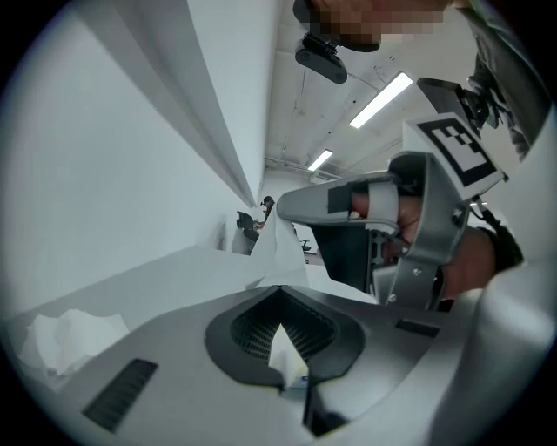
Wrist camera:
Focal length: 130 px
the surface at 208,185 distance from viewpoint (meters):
0.92
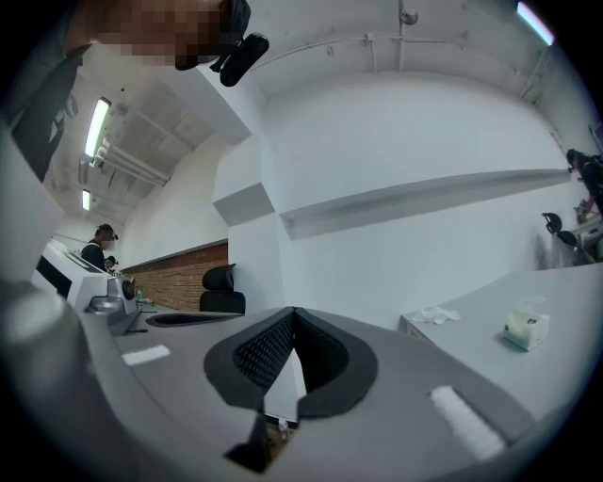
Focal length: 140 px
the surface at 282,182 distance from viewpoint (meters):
0.95
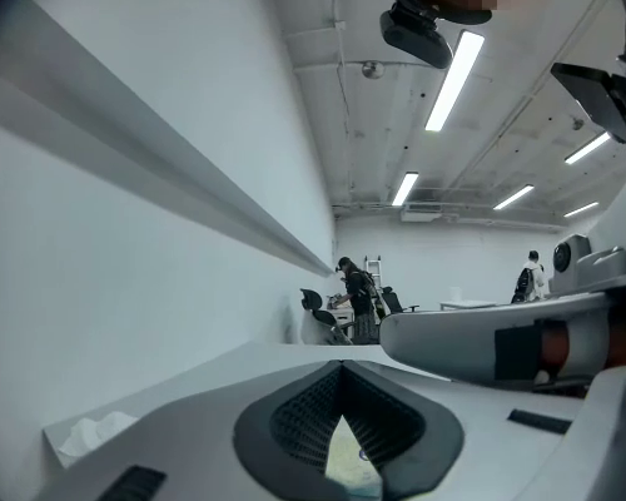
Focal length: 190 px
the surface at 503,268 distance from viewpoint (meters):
3.97
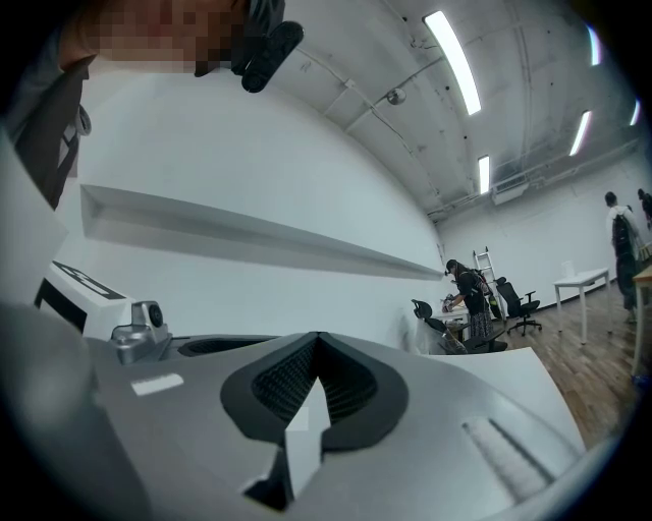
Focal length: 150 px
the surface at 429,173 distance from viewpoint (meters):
2.56
